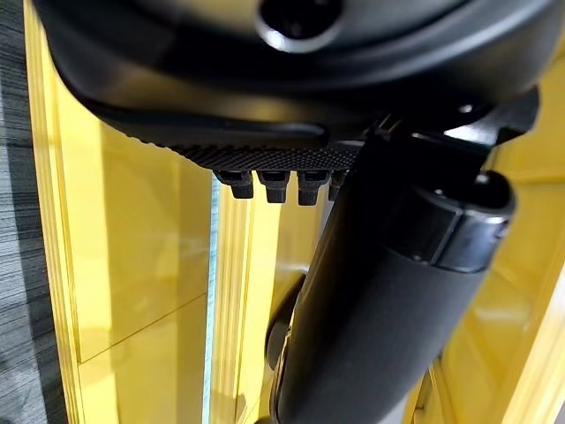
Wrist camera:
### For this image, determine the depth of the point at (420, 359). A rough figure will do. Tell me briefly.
It's roughly 77 mm from the lens.

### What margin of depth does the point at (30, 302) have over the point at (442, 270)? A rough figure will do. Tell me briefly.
Close to 604 mm.

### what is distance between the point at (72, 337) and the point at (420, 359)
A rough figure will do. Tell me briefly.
763 mm

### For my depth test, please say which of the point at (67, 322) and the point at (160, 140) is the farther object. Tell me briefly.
The point at (67, 322), it's more distant.

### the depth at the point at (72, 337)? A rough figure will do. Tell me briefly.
It's about 584 mm away.

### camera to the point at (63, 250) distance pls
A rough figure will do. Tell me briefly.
I'd estimate 531 mm.

